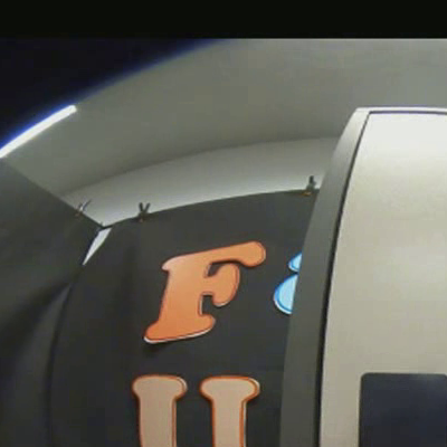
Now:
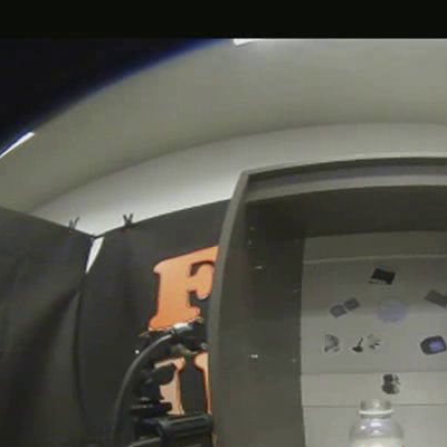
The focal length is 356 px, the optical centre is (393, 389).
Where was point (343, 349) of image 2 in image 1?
hidden
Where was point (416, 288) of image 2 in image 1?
hidden
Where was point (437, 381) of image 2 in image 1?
hidden
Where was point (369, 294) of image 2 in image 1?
hidden
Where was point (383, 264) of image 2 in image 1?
hidden
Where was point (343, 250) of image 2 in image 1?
hidden
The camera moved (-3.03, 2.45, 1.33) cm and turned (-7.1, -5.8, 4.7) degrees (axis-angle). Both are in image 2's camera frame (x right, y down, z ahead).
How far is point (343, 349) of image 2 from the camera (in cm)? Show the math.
Match in image 1: hidden, so can't triangulate
Estimated depth ≈ 76.2 cm
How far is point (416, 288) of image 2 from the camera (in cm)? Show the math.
Match in image 1: hidden, so can't triangulate
Estimated depth ≈ 76.3 cm
